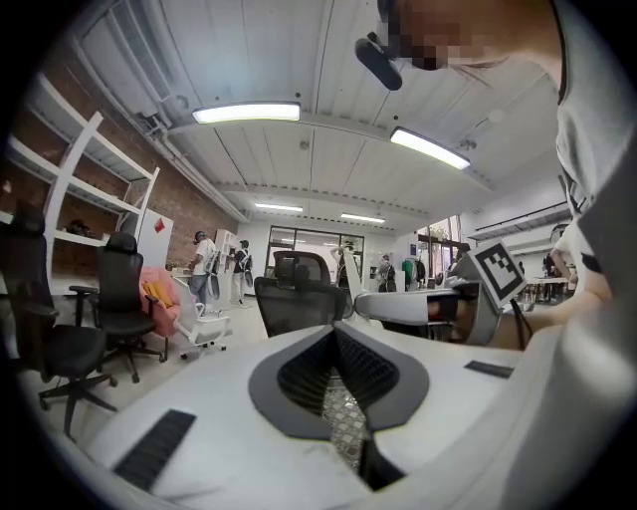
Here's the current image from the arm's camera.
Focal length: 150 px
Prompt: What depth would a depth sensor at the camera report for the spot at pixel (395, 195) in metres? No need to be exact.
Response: 2.9 metres.

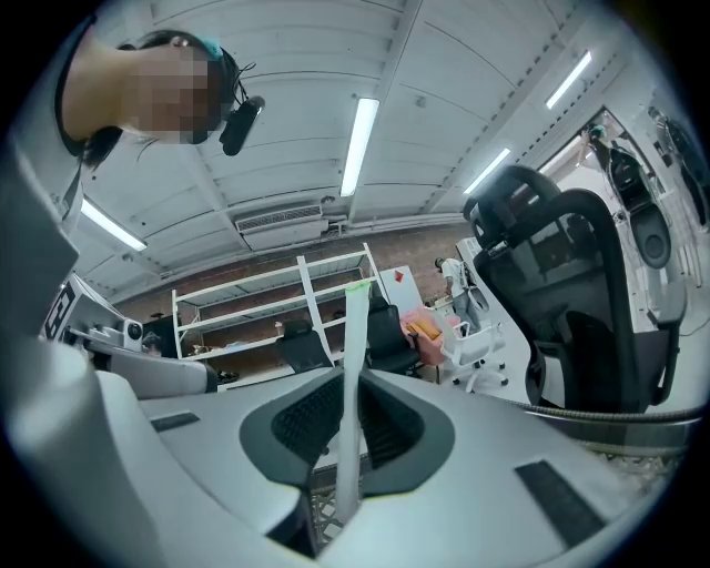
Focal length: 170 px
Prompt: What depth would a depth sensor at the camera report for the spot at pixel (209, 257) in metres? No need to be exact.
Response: 2.4 metres.

